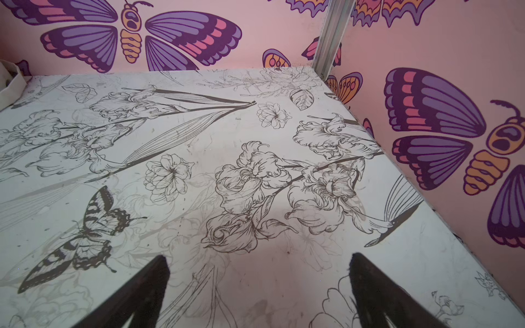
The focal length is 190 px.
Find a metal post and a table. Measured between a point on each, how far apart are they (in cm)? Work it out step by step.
Metal post: at (331, 31), depth: about 40.3 cm
Table: at (199, 136), depth: about 26.3 cm
Difference across the image: about 33.6 cm
Depth difference = 40.3 - 26.3 = 14.0 cm
Distance = sqrt(difference across the image^2 + depth difference^2) = sqrt(33.6^2 + 14.0^2) = 36.4 cm
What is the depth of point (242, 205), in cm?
20.3
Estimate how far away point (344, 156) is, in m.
0.262
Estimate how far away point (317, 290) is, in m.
0.159
